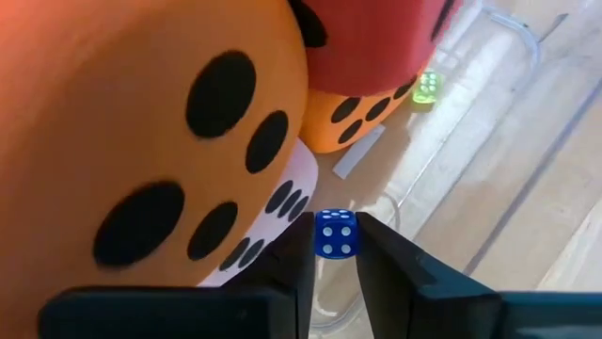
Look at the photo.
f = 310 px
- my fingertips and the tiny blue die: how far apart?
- 1.1 cm, roughly.
